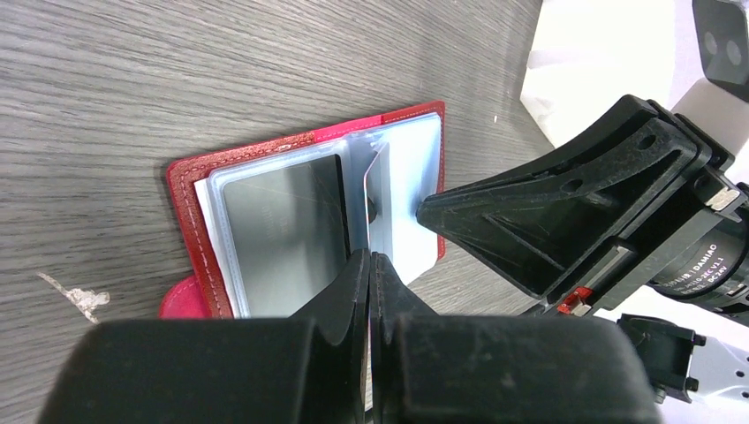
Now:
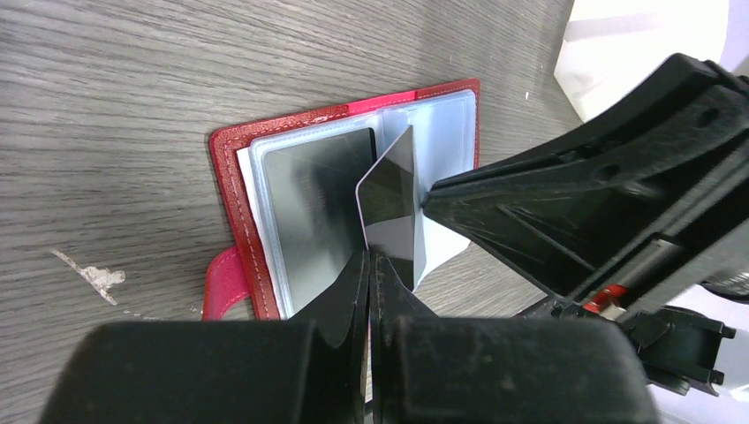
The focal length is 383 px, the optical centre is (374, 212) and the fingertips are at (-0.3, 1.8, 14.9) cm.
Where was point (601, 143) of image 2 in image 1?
[569, 165]
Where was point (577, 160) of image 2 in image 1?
[548, 176]
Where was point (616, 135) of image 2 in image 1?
[580, 158]
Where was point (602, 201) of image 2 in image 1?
[569, 211]
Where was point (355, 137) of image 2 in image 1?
[320, 164]
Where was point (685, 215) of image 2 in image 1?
[634, 221]
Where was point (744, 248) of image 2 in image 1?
[682, 250]
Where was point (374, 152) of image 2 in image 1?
[341, 178]
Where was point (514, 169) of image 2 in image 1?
[496, 184]
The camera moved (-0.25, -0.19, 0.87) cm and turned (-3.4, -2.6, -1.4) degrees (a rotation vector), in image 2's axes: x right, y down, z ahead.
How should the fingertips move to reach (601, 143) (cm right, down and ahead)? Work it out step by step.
Same point in image 1: (569, 165)
Lens distortion: too large to triangulate
Estimated depth ~ 16.0 cm
Right of the camera = (x - centre x) * depth / focal length = (601 - 374) * 16.0 / 383 = 9.5 cm
Down from the camera = (y - centre y) * depth / focal length = (143 - 212) * 16.0 / 383 = -2.9 cm
From the fingertips = (right, down, depth) - fingertips = (9.5, -2.9, 16.0) - (-0.3, 1.8, 14.9) = (9.8, -4.7, 1.1) cm
Between the fingers? no
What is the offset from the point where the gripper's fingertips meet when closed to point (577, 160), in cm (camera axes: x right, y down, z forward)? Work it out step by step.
Same point in image 1: (548, 176)
Lens distortion: small
Without the rotation = (548, 176) rotated by (3.4, 2.6, 1.4) degrees = (572, 156)
Parallax in x = 572 - 577 = -5 px, too small to triangulate
Estimated depth ~ 16.5 cm
Right of the camera = (x - centre x) * depth / focal length = (577 - 374) * 16.5 / 383 = 8.7 cm
Down from the camera = (y - centre y) * depth / focal length = (160 - 212) * 16.5 / 383 = -2.2 cm
From the fingertips = (right, down, depth) - fingertips = (8.7, -2.2, 16.5) - (-0.3, 1.8, 14.9) = (9.0, -4.0, 1.6) cm
Between the fingers? no
